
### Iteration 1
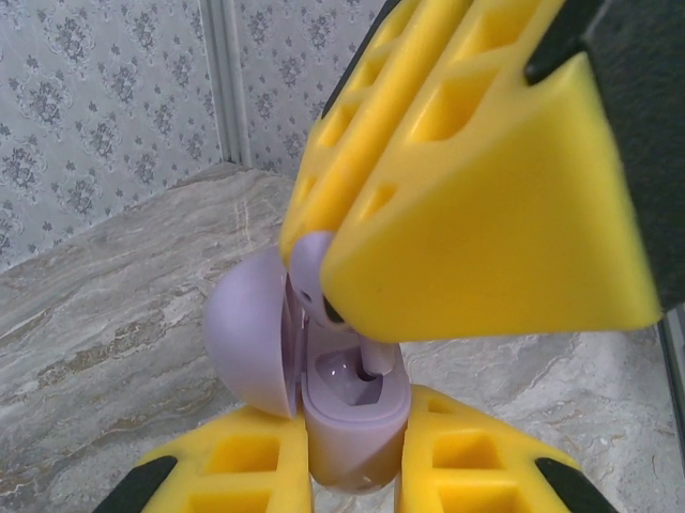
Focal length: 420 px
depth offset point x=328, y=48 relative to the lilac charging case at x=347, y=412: 59.4 cm
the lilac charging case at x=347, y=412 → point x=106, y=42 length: 66.4 cm
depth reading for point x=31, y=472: 30.2 cm
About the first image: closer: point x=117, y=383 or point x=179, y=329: point x=117, y=383

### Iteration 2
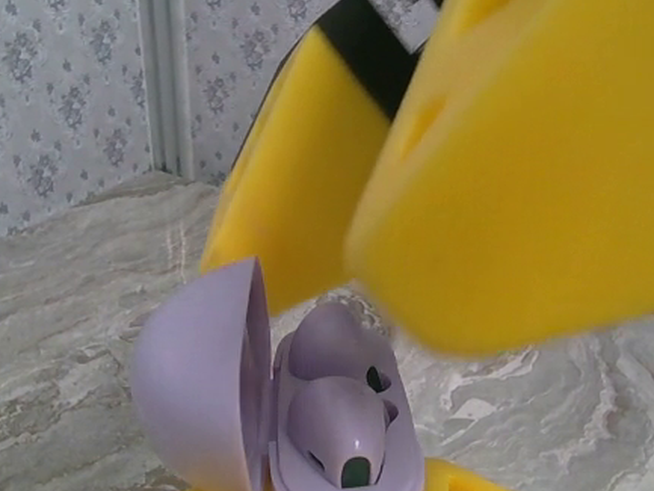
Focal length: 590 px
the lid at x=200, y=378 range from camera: 6.4 cm
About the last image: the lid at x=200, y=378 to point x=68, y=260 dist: 56.6 cm
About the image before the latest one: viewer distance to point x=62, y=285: 47.5 cm
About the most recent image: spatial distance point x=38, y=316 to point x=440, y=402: 34.0 cm
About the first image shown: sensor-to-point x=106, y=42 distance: 55.9 cm
